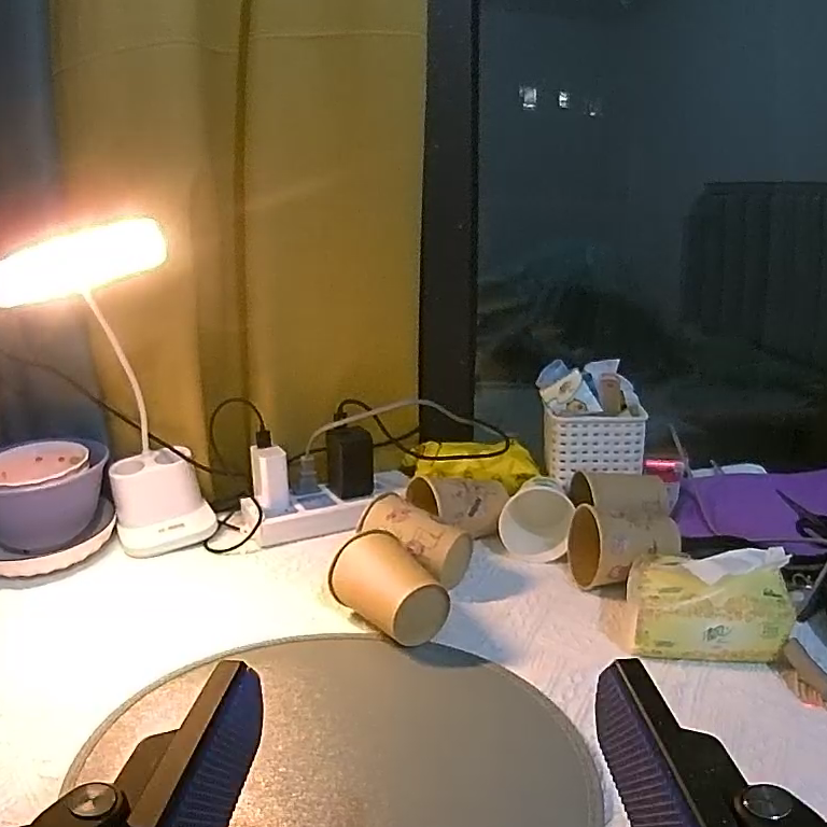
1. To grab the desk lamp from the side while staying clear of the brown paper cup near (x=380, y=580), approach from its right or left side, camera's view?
left
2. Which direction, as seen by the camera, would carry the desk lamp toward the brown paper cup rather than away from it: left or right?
right
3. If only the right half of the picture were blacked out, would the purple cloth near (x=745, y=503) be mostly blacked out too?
yes
